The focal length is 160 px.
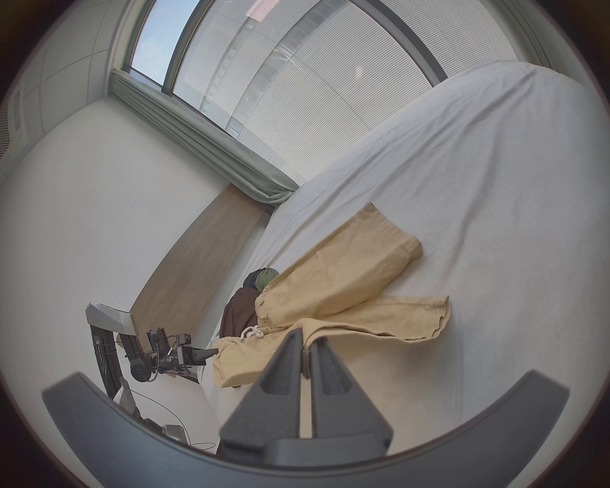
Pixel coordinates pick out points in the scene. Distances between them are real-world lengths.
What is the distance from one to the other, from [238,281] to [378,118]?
139.5 centimetres

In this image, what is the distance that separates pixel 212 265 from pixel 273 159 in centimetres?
98.5

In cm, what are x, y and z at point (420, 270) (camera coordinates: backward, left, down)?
(-21.9, -17.7, 4.0)

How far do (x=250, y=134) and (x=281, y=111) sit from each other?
0.345 metres

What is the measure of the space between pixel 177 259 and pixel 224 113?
1206 mm

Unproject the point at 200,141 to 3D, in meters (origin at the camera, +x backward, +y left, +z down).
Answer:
(-1.064, 0.842, -0.829)

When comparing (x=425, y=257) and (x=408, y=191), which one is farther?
(x=408, y=191)

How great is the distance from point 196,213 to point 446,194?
1370 mm

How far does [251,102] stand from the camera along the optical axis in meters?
0.979

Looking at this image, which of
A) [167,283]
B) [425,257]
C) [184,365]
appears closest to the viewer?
[425,257]

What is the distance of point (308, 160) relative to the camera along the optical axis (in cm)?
125.5

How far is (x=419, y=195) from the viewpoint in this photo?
29.8 cm

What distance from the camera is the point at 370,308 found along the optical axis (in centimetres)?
25.2

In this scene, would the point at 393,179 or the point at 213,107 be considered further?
the point at 213,107

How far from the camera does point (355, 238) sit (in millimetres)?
387

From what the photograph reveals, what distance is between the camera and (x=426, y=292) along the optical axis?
7.65 inches

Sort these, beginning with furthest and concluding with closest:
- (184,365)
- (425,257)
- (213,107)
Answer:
(213,107)
(184,365)
(425,257)

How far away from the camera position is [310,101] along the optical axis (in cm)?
90.8

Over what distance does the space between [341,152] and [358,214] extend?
95.4 cm

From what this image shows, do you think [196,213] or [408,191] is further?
[196,213]

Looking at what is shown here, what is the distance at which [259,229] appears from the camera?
142.4cm

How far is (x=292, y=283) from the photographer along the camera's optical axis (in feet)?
1.572

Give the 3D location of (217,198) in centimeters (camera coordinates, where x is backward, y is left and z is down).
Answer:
(-121.4, 70.4, -36.9)
